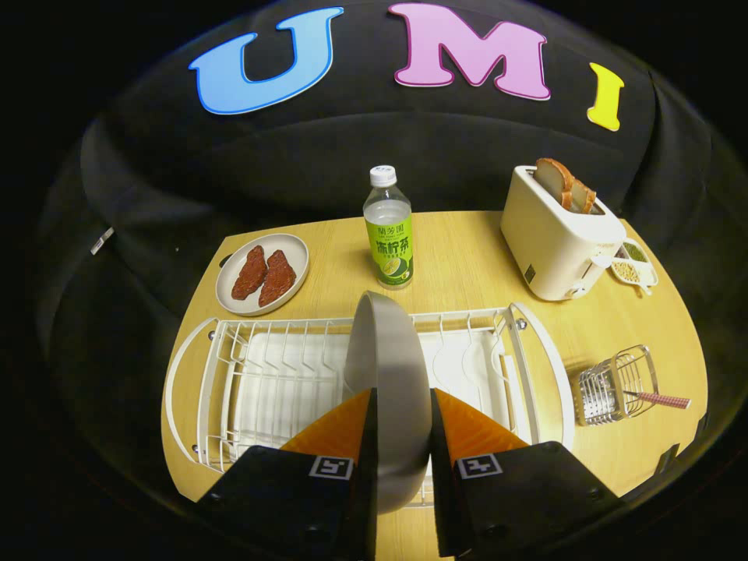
Pretend the robot grabs the white dish rack at (251,382) and brings it to the grey plate at (389,365). Does the gripper carry it left or right in the frame? Answer in JSON. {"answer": "right"}
The white dish rack at (251,382) doesn't move, so does the grey plate at (389,365) have to travel farther from the camera or closer to the camera to get to it? Answer in JSON. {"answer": "farther"}
Should the cream toaster go left or right if it is to be horizontally centred in this photo? Answer in JSON. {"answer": "left"}
